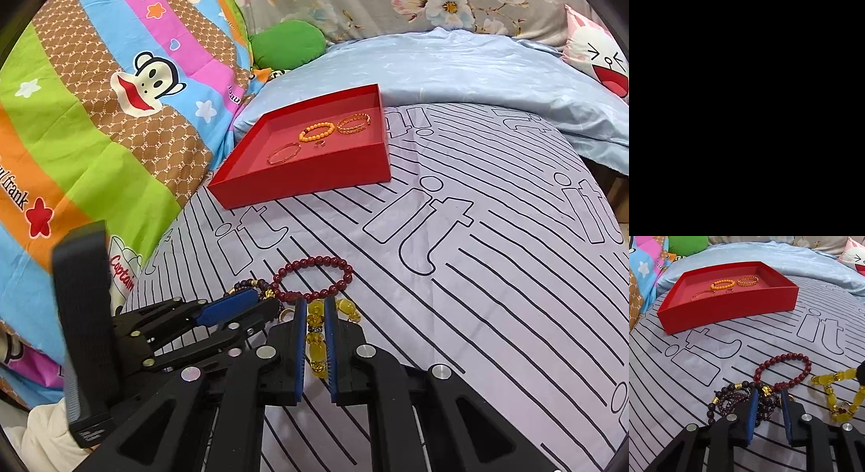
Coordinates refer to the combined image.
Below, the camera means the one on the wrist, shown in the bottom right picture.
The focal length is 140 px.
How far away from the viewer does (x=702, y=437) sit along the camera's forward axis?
6.6cm

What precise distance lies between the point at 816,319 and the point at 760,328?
0.358 ft

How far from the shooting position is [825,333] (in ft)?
0.64

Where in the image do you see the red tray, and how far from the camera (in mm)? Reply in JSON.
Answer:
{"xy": [729, 313], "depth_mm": 211}

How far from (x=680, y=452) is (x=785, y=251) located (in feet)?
3.26

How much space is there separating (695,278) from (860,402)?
455 mm

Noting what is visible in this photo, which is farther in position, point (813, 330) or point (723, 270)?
point (723, 270)

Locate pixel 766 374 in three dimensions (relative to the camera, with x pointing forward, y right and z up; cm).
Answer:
(15.4, 2.2, -2.4)

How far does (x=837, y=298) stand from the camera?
29.0 centimetres

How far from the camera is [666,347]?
0.622 feet

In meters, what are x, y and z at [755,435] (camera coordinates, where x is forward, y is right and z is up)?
(0.112, 0.005, -0.077)

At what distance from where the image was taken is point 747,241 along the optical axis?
0.84 m

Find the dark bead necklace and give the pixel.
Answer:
[734, 403]

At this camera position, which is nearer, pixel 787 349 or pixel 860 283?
pixel 787 349

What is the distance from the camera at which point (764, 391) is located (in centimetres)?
12.7

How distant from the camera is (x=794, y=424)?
0.07 metres

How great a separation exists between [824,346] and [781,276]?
17.5cm

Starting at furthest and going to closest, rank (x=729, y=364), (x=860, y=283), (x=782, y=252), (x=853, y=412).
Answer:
1. (x=782, y=252)
2. (x=860, y=283)
3. (x=729, y=364)
4. (x=853, y=412)

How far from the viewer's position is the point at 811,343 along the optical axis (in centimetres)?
18.1
